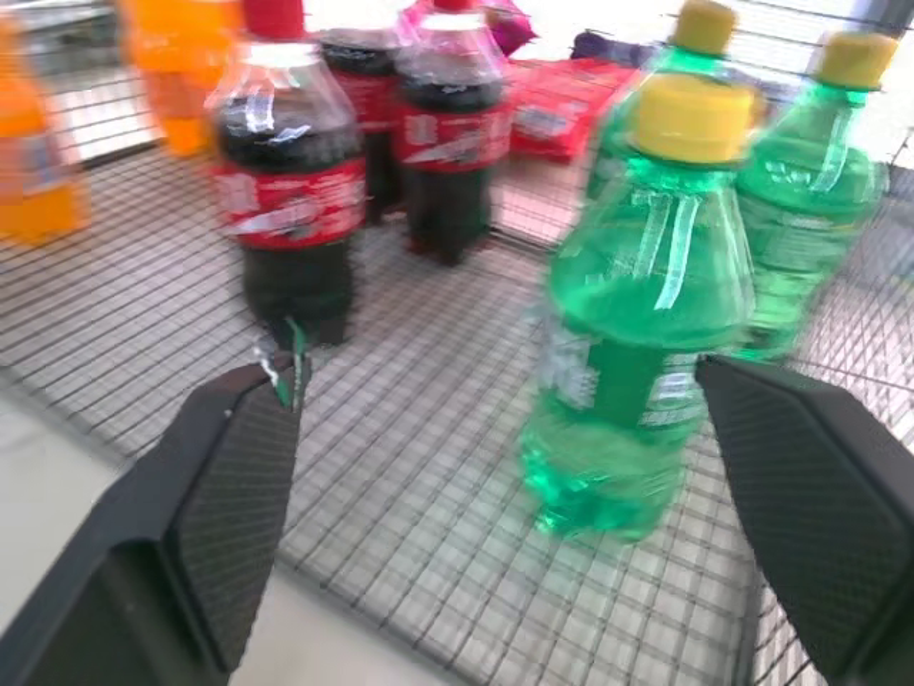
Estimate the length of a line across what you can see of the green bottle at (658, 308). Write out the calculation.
Real span ≈ 5.8 cm
Edges: (547, 290), (745, 323)
Span in pixels = √((745 - 547)² + (323 - 290)²) = 201 px
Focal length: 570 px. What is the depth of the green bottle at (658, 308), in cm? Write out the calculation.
Depth = focal length · real span / span in pixels = 570 · 5.8 / 201 = 16.4 cm
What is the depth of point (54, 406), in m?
0.250
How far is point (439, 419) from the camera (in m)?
0.266
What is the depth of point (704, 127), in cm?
14.2
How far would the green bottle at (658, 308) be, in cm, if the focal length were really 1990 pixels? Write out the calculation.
Depth = focal length · real span / span in pixels = 1990 · 5.8 / 201 = 57.4 cm
